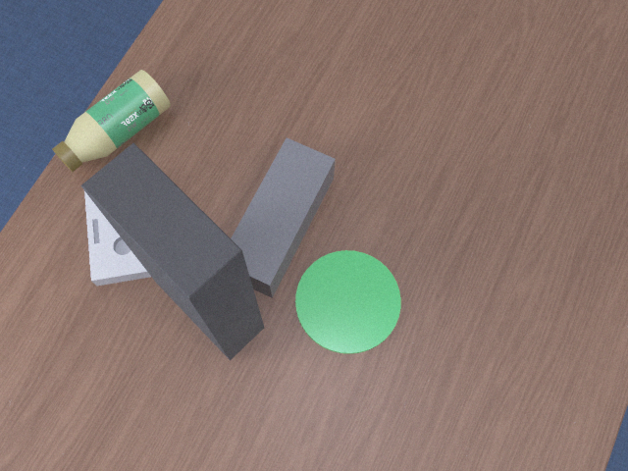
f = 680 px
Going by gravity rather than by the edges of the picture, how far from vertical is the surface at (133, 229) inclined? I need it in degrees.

90

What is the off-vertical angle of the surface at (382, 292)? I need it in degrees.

90

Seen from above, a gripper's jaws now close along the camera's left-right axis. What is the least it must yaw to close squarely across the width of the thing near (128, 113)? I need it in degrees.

45

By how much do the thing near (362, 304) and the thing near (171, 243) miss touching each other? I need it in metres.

0.034

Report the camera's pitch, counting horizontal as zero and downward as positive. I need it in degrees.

70

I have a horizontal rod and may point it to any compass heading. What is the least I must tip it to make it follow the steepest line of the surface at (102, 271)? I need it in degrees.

0

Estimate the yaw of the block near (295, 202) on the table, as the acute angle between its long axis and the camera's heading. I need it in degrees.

24

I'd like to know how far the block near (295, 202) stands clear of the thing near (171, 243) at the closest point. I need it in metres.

0.008

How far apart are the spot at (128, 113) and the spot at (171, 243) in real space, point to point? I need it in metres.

0.300

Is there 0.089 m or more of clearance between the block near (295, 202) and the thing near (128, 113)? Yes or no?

yes

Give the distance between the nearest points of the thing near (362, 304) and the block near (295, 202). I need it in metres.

0.017

